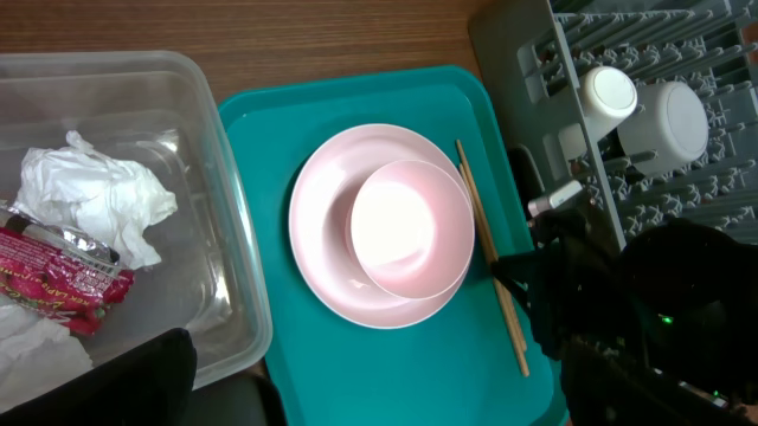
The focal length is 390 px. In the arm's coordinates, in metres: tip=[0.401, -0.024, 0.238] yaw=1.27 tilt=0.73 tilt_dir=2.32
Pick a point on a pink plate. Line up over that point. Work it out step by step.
Pink plate: at (372, 146)
Spot straight below the gripper: (275, 305)
Error right in the image: about 0.095 m
Error up in the image: about 0.139 m
Image right, in the arm's axes = (cos(yaw), sin(yaw)) = (cos(1.27), sin(1.27)) = (0.296, 0.955)
Image up, in the arm's axes = (-sin(yaw), cos(yaw)) = (-0.955, 0.296)
Move = error right * image right + error up * image up = 0.095 * (0.296, 0.955) + 0.139 * (-0.955, 0.296) = (-0.105, 0.132) m
Goal = tip + move = (0.401, -0.024) + (-0.105, 0.132) = (0.296, 0.108) m
Length of the move = sqrt((-0.105)^2 + 0.132^2) = 0.169 m
Lined up already (within 0.02 m)? 0.169 >= 0.02, so no
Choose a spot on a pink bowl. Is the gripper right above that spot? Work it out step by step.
Pink bowl: at (411, 218)
Spot straight below the gripper: (275, 305)
Error right in the image: about 0.139 m
Error up in the image: about 0.075 m
Image right, in the arm's axes = (cos(yaw), sin(yaw)) = (cos(1.27), sin(1.27)) = (0.296, 0.955)
Image up, in the arm's axes = (-sin(yaw), cos(yaw)) = (-0.955, 0.296)
Move = error right * image right + error up * image up = 0.139 * (0.296, 0.955) + 0.075 * (-0.955, 0.296) = (-0.030, 0.155) m
Goal = tip + move = (0.401, -0.024) + (-0.030, 0.155) = (0.371, 0.131) m
Length of the move = sqrt((-0.030)^2 + 0.155^2) = 0.158 m
Lined up (within 0.02 m)? 0.158 >= 0.02, so no
